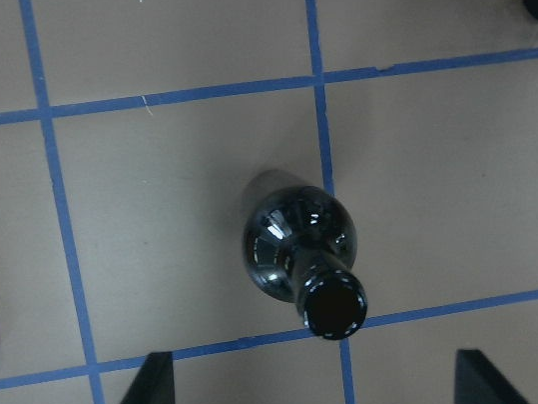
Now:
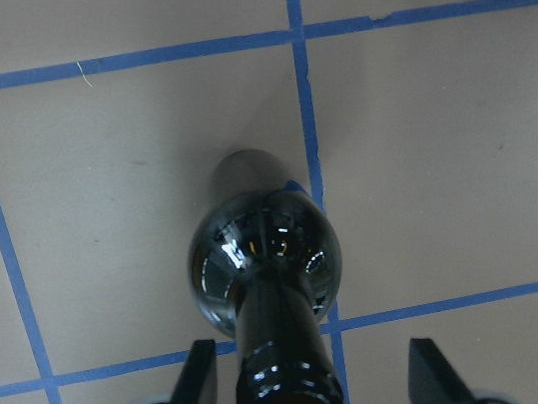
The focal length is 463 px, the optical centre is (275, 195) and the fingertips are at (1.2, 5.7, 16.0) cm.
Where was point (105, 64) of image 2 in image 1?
[164, 98]
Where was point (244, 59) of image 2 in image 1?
[275, 97]
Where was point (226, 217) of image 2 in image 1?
[269, 208]
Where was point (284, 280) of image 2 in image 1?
[318, 244]
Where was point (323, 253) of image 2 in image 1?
[344, 237]
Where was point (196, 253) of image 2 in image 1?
[248, 236]
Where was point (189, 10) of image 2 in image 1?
[233, 58]
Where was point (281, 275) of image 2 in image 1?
[316, 240]
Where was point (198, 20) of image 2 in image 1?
[239, 66]
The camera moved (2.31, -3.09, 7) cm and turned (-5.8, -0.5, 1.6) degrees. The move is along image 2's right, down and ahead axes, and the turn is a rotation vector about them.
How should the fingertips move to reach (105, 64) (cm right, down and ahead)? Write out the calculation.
Match in image 1: (164, 98)
Lens distortion: small
With the camera's turn undone = (164, 98) rotated by (5.8, 0.5, -1.6) degrees = (162, 51)
Disparity in x = 162 - 105 = 57 px
Pixels from centre = 162 - 275 = -113 px
Depth = (focal length * move right - pixels from centre * move ahead) / disparity = (463 * 2.31 - (-113) * 7) / 57 = (1069.53 - (-791)) / 57 = 1860.53 / 57 = 32.6 cm
Right of the camera = (x - centre x) * depth / focal length = (105 - 275) * 32.6 / 463 = -12.0 cm
Down from the camera = (y - centre y) * depth / focal length = (64 - 195) * 32.6 / 463 = -9.2 cm
Offset = (right, down, depth) - fingertips = (-12.0, -9.2, 32.6) - (1.2, 5.7, 16.0) = (-13.2, -14.9, 16.6) cm
Is that point where the fingertips would close? no
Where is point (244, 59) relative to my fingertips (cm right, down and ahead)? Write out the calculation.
Match in image 1: (275, 97)
Lens distortion: small
With the camera's turn undone = (275, 97) rotated by (5.8, 0.5, -1.6) degrees = (276, 47)
Disparity in x = 276 - 244 = 32 px
Pixels from centre = 276 - 275 = 1 px
Depth = (focal length * move right - pixels from centre * move ahead) / disparity = (463 * 2.31 - 1 * 7) / 32 = (1069.53 - 7) / 32 = 1062.53 / 32 = 33.2 cm
Right of the camera = (x - centre x) * depth / focal length = (244 - 275) * 33.2 / 463 = -2.2 cm
Down from the camera = (y - centre y) * depth / focal length = (59 - 195) * 33.2 / 463 = -9.8 cm
Offset = (right, down, depth) - fingertips = (-2.2, -9.8, 33.2) - (1.2, 5.7, 16.0) = (-3.4, -15.5, 17.2) cm
Is that point where the fingertips would close? no
